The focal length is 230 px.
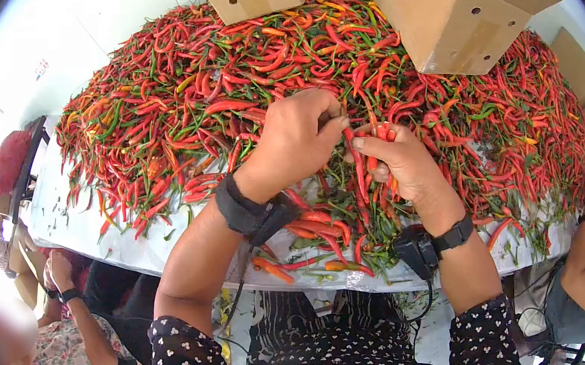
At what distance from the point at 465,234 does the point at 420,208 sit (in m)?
0.067

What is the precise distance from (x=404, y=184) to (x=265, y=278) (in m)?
0.208

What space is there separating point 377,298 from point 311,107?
0.430m

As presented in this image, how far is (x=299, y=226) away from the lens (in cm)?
28.9

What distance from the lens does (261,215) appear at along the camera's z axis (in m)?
0.249

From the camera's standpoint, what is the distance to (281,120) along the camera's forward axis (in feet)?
0.676

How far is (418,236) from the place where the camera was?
0.794 ft

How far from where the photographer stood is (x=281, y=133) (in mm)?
204

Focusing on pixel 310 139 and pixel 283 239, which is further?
pixel 283 239

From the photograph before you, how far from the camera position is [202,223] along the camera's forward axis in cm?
22.8

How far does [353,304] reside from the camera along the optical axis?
440 mm

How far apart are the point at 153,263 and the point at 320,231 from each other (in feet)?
0.900

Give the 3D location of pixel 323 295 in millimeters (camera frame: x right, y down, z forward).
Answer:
(137, 495, 909)

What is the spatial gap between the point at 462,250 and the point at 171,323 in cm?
34.2

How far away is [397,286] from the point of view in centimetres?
26.1

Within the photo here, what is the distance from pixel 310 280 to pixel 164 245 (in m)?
0.235

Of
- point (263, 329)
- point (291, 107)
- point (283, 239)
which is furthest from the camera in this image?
point (263, 329)

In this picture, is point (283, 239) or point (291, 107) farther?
point (283, 239)

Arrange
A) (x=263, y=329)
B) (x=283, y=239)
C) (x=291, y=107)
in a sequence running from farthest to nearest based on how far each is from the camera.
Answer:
(x=263, y=329) > (x=283, y=239) > (x=291, y=107)

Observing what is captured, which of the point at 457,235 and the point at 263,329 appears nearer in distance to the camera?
the point at 457,235

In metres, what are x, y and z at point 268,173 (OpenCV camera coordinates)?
(-0.021, -0.008, 0.208)

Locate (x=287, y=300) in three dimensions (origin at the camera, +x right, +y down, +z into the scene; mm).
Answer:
(-11, 269, 475)

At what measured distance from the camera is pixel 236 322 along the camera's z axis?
35.10 inches
